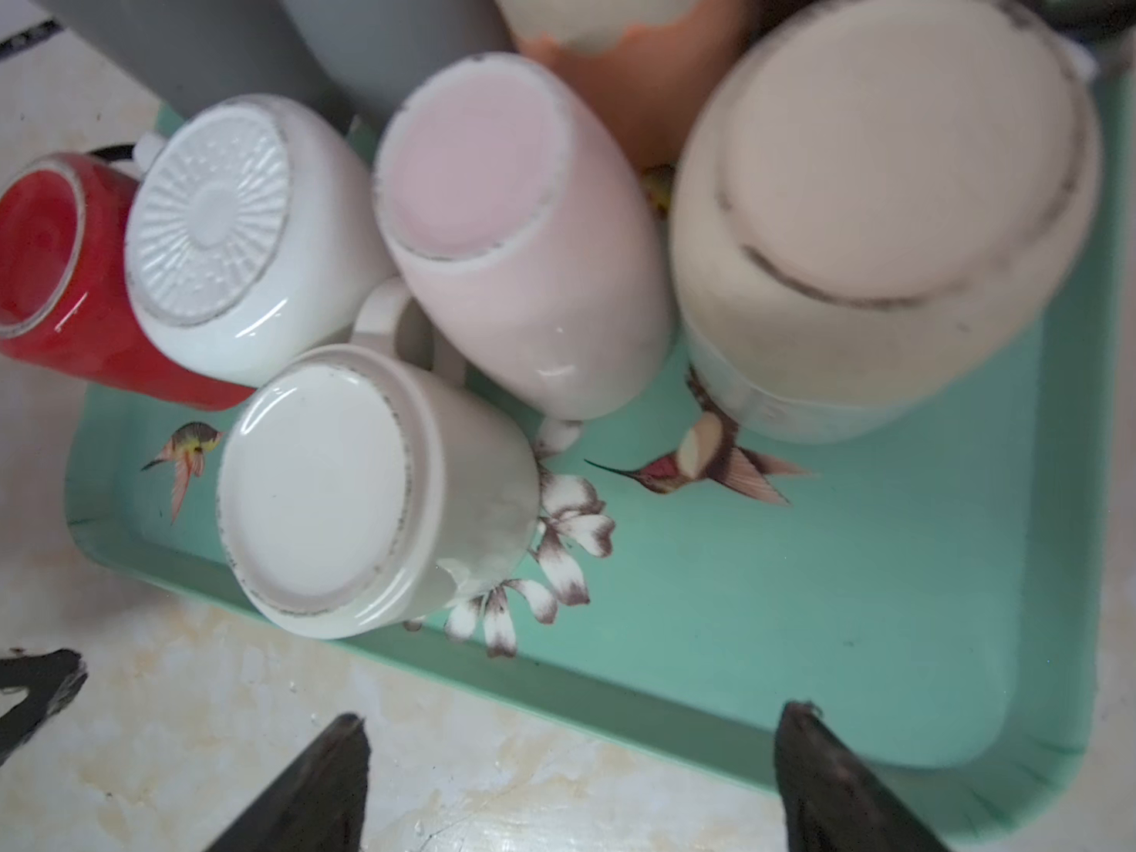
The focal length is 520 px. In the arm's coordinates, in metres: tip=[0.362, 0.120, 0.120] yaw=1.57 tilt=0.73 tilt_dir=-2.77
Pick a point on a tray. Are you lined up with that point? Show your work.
Tray: pixel (901, 599)
Going straight down, the gripper lands at: (662, 648)
Error right in the image ≈ 0.082 m
Error up in the image ≈ 0.019 m
Image right, in the arm's axes = (cos(yaw), sin(yaw)) = (cos(1.57), sin(1.57)) = (0.001, 1.000)
Image up, in the arm's axes = (-sin(yaw), cos(yaw)) = (-1.000, 0.001)
Move = error right * image right + error up * image up = 0.082 * (0.001, 1.000) + 0.019 * (-1.000, 0.001) = (-0.019, 0.082) m
Goal = tip + move = (0.362, 0.120) + (-0.019, 0.082) = (0.343, 0.202) m
Length of the move = sqrt((-0.019)^2 + 0.082^2) = 0.084 m
Lined up (within 0.02 m)? 0.084 >= 0.02, so no
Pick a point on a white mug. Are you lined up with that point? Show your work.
White mug: pixel (376, 486)
Going straight down, the gripper lands at: (662, 648)
Error right in the image ≈ -0.065 m
Error up in the image ≈ 0.049 m
Image right, in the arm's axes = (cos(yaw), sin(yaw)) = (cos(1.57), sin(1.57)) = (0.001, 1.000)
Image up, in the arm's axes = (-sin(yaw), cos(yaw)) = (-1.000, 0.001)
Move = error right * image right + error up * image up = -0.065 * (0.001, 1.000) + 0.049 * (-1.000, 0.001) = (-0.049, -0.065) m
Goal = tip + move = (0.362, 0.120) + (-0.049, -0.065) = (0.313, 0.055) m
Length of the move = sqrt((-0.049)^2 + (-0.065)^2) = 0.081 m
Lined up (within 0.02 m)? 0.081 >= 0.02, so no
